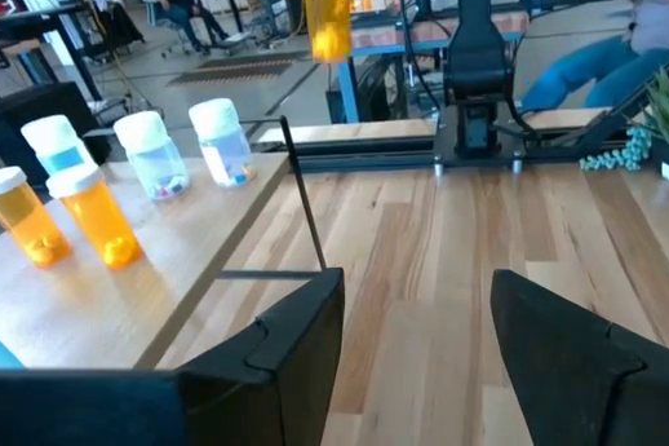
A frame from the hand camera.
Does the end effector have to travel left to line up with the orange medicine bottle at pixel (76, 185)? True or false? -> True.
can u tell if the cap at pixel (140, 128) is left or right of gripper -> left
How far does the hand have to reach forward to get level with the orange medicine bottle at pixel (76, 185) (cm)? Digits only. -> 12.4
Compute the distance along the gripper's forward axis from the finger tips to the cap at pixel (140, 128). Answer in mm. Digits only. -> 208
